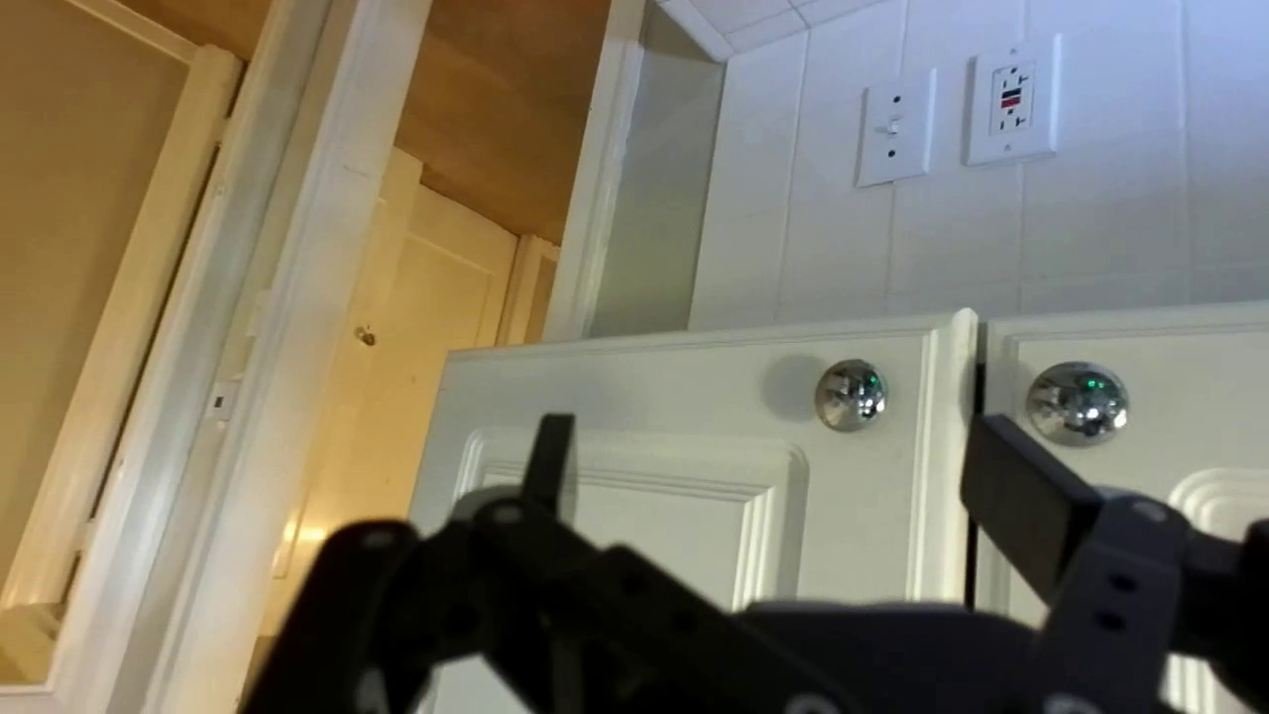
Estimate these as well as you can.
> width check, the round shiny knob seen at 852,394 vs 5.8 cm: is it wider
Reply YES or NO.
NO
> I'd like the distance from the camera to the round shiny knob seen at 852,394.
11.4 in
